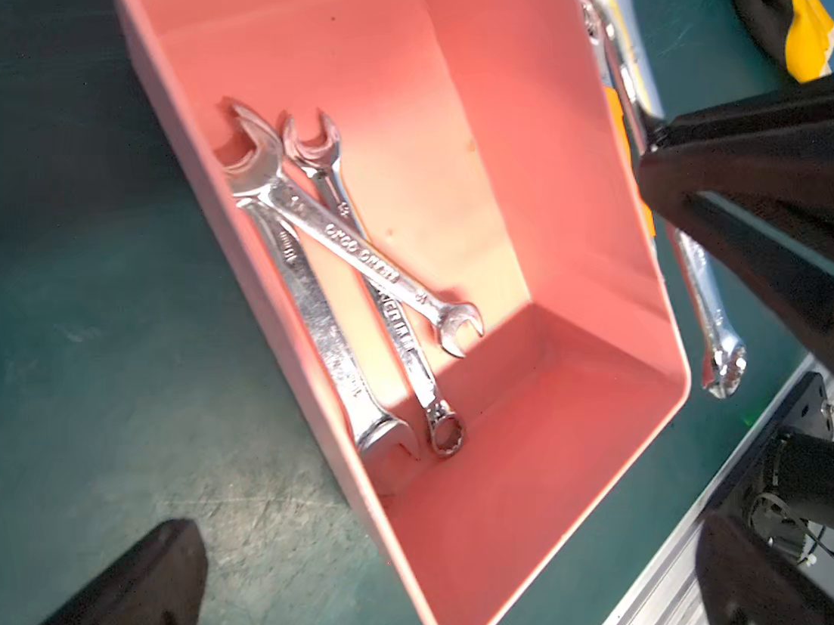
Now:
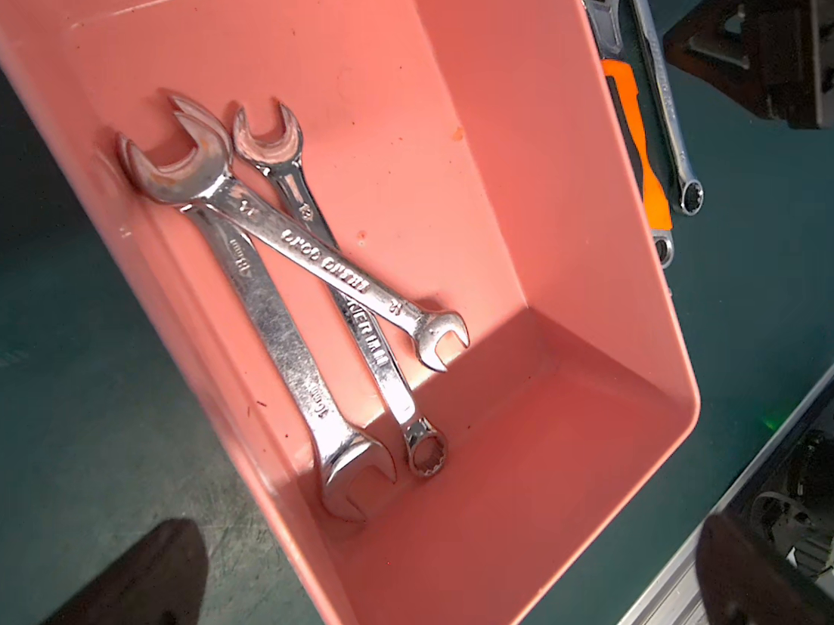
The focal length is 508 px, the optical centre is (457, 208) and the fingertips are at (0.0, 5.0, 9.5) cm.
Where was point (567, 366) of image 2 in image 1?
[569, 356]
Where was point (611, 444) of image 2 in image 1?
[612, 418]
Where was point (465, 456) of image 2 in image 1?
[479, 438]
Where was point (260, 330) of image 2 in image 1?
[303, 315]
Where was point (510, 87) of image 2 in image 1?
[520, 104]
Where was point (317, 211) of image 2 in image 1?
[353, 209]
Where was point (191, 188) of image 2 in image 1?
[251, 184]
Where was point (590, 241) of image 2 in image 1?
[588, 241]
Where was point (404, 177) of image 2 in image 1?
[427, 182]
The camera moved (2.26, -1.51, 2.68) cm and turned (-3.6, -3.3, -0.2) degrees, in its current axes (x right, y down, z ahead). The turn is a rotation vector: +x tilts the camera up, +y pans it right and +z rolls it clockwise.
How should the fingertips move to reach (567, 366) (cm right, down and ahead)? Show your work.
Match in image 1: (569, 356)
Lens distortion: small
Corrected for the turn = (569, 356) rotated by (3.6, 3.3, 0.2) degrees = (598, 324)
Parallax in y = 324 - 366 = -42 px
Pixels from centre = 324 - 208 = 116 px
Depth = (focal length × move down - pixels from centre × move ahead) / parallax = (508 × (-1.51) - 116 × 2.68) / (-42) = (-767.08 - 310.88) / (-42) = -1077.96 / (-42) = 25.7 cm
Right of the camera ≈ 5.5 cm
Down from the camera ≈ 7.5 cm
From the fingertips = (right, down, depth) - fingertips = (5.5, 7.5, 25.7) - (0.0, 5.0, 9.5) = (5.5, 2.5, 16.2) cm
If I closed now, would that point be between the fingertips? no
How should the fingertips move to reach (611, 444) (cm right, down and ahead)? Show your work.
Match in image 1: (612, 418)
Lens distortion: small
Corrected for the turn = (612, 418) rotated by (3.6, 3.3, 0.2) degrees = (640, 386)
Parallax in y = 386 - 444 = -58 px
Pixels from centre = 386 - 208 = 178 px
Depth = (focal length × move down - pixels from centre × move ahead) / parallax = (508 × (-1.51) - 178 × 2.68) / (-58) = (-767.08 - 477.04) / (-58) = -1244.12 / (-58) = 21.5 cm
Right of the camera ≈ 6.5 cm
Down from the camera ≈ 9.3 cm
From the fingertips = (right, down, depth) - fingertips = (6.5, 9.3, 21.5) - (0.0, 5.0, 9.5) = (6.5, 4.3, 12.0) cm
If I closed now, would that point be between the fingertips? no
